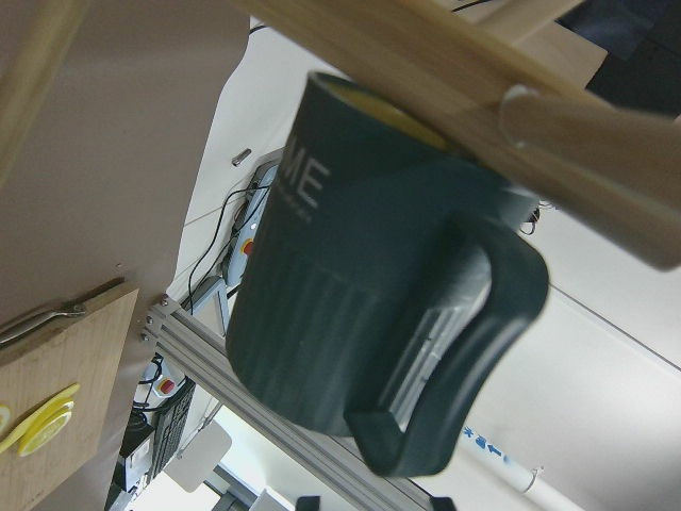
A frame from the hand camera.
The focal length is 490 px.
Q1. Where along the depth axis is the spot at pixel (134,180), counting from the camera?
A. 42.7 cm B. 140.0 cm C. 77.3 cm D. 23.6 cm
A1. A.

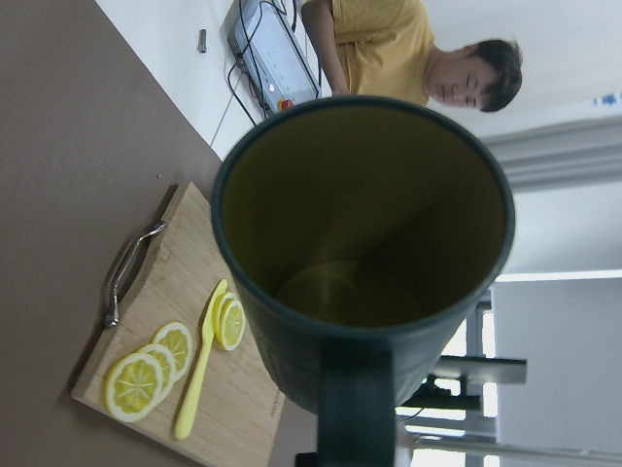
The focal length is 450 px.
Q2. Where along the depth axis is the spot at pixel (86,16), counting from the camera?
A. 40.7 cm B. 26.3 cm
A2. A.

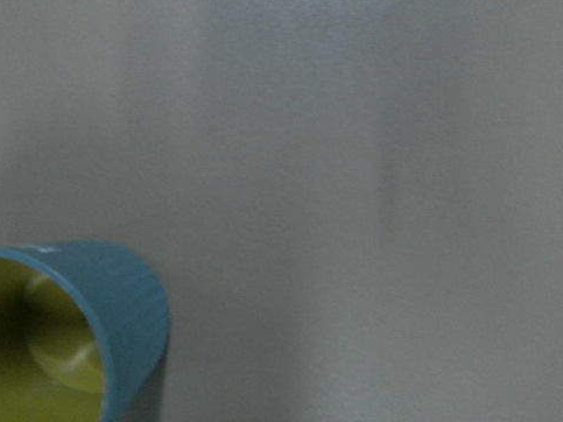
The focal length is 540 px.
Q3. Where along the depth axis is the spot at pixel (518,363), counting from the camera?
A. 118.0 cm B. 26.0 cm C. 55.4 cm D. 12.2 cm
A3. B.

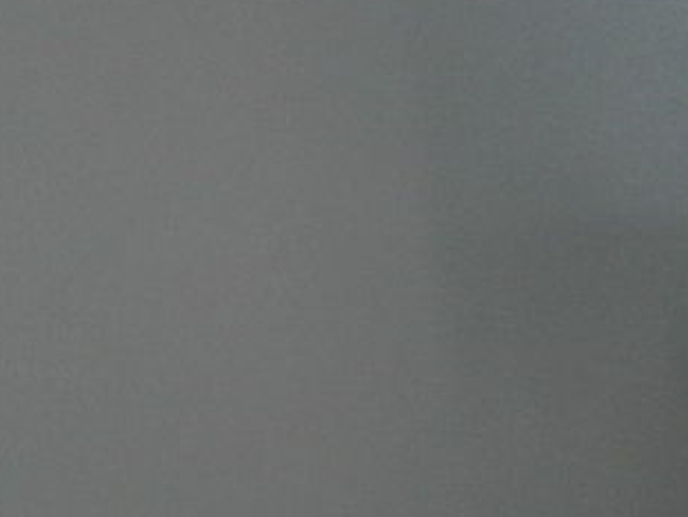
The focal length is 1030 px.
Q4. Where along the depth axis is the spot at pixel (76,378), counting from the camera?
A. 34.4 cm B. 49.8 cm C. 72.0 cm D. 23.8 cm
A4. A.

